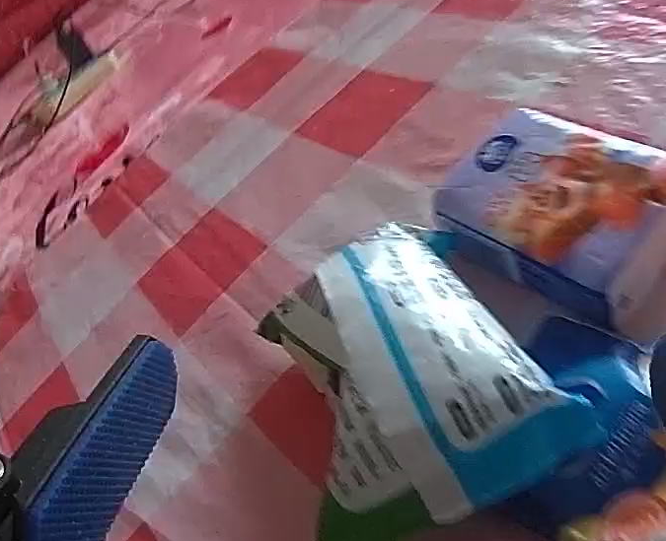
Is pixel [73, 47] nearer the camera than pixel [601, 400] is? no
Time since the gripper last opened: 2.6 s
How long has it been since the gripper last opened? 2.6 seconds
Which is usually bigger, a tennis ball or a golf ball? A tennis ball is bigger than a golf ball.
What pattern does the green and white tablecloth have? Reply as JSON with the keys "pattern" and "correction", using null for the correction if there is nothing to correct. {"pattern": "checked", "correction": "The tablecloth is red and white, not green and white."}
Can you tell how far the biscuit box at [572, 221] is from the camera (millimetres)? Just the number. 162
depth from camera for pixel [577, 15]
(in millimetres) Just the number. 265
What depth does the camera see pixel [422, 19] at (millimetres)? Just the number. 329
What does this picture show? It shows several food packages lying on a checked tablecloth, with part of a gripper at the edge of the view.
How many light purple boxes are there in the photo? There is one light purple box.
